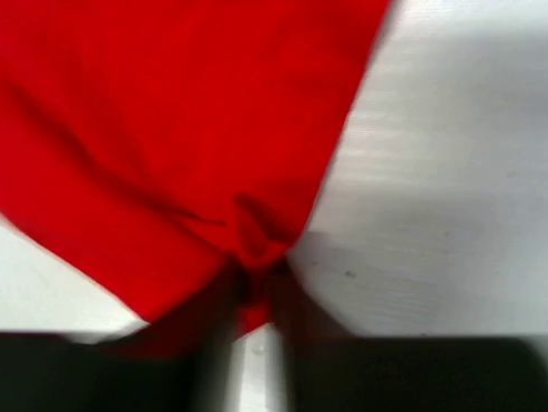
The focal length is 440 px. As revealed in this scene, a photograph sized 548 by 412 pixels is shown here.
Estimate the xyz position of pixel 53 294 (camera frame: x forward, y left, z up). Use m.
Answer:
(0.207, 0.105, -0.043)

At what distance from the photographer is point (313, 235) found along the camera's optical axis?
14.6cm

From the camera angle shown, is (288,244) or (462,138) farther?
(288,244)

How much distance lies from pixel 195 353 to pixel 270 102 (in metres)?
0.085

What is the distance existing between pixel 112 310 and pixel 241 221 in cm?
9.1

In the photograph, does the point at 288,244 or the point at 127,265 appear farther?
the point at 127,265

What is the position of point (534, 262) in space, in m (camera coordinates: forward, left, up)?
(0.124, -0.076, -0.016)

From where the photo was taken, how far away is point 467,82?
0.111 meters

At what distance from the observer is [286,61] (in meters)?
0.124

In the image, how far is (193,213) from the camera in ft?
0.510

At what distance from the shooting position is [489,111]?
112 millimetres

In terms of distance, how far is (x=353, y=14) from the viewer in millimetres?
113

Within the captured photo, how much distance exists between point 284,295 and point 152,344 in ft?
0.121

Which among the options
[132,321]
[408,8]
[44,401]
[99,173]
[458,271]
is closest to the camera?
[44,401]

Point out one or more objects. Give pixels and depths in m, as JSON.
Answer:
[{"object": "red cloth", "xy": [144, 104], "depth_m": 0.145}]

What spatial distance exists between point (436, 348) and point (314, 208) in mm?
108

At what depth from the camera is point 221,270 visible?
0.393ft

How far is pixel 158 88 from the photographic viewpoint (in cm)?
14.1
